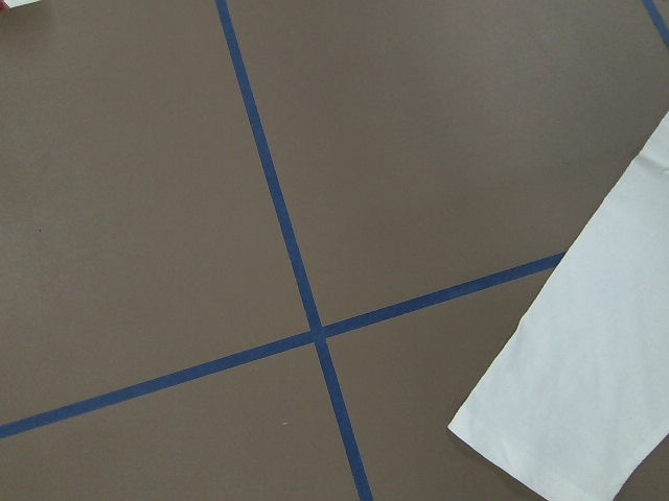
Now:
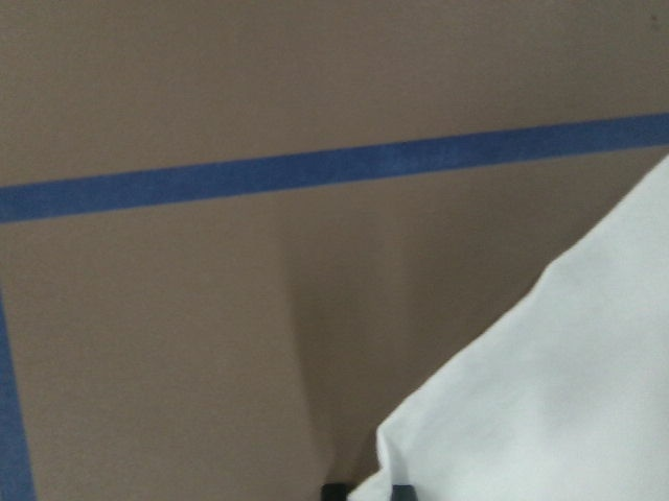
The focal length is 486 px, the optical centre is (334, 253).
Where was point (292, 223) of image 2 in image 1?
[434, 315]
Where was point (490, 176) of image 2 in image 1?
[506, 285]
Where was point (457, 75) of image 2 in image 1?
[483, 251]
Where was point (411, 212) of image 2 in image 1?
[478, 303]
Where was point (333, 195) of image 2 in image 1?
[447, 302]
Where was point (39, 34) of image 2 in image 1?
[337, 266]
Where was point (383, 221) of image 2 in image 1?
[468, 309]
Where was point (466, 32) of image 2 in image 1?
[483, 235]
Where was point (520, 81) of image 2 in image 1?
[508, 248]
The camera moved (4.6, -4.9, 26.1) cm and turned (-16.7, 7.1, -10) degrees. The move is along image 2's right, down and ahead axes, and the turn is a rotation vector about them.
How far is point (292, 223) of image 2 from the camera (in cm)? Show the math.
In image 1: (434, 315)
Lens distortion: small
Corrected for the turn = (434, 315) rotated by (16.7, -7.1, 10) degrees = (373, 184)
Disparity in x = 373 - 292 = 81 px
Pixels from centre = 373 - 334 = 39 px
Depth = (focal length × move right - pixels from centre × move ahead) / disparity = (486 × 4.6 - 39 × 26.1) / 81 = (2235.6 - 1017.9) / 81 = 1217.7 / 81 = 15.0 cm
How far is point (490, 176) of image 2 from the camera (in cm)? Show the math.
In image 1: (506, 285)
Lens distortion: small
Corrected for the turn = (506, 285) rotated by (16.7, -7.1, 10) degrees = (447, 167)
Disparity in x = 447 - 490 = -43 px
Pixels from centre = 447 - 334 = 113 px
Depth = (focal length × move right - pixels from centre × move ahead) / disparity = (486 × 4.6 - 113 × 26.1) / (-43) = (2235.6 - 2949.3) / (-43) = -713.7 / (-43) = 16.6 cm
